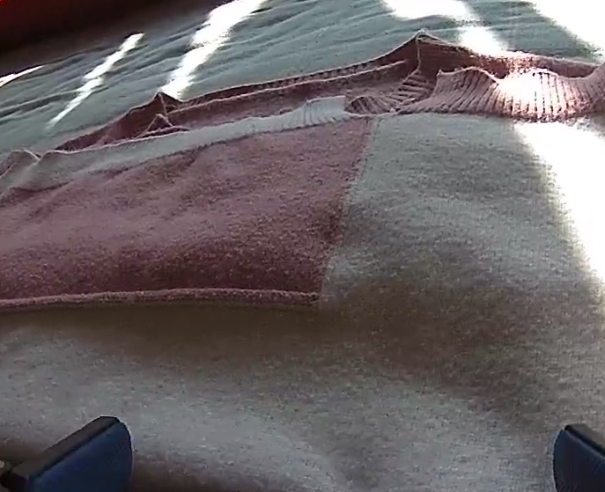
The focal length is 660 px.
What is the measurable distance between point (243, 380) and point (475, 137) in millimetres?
139

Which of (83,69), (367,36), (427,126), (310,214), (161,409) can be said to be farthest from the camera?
(83,69)

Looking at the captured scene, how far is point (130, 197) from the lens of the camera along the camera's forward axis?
330 millimetres

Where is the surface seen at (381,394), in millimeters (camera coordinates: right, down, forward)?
(24, 45, 194)

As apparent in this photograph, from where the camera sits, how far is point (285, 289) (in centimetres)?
23.1

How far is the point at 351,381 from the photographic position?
20.1 centimetres

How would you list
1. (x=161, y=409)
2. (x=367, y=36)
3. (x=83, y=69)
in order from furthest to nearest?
(x=83, y=69) → (x=367, y=36) → (x=161, y=409)

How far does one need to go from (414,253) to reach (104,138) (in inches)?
11.37

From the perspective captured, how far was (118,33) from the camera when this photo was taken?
0.829 metres

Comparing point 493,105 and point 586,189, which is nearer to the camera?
point 586,189

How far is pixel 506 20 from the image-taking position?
0.427 m

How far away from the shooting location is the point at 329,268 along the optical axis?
0.232 m

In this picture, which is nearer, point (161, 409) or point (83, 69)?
point (161, 409)

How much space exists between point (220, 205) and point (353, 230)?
6.9 centimetres

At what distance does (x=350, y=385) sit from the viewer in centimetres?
20.0

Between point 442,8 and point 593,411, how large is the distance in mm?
397

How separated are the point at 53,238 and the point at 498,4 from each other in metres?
0.353

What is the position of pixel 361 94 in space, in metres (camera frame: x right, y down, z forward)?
(0.034, -0.089, 0.376)

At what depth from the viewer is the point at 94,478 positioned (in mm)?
114

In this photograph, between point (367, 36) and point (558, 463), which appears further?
point (367, 36)

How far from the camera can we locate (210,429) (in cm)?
19.8

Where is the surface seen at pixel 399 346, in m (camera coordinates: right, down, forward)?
(0.030, 0.032, 0.204)

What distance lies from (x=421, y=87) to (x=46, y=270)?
0.711 ft
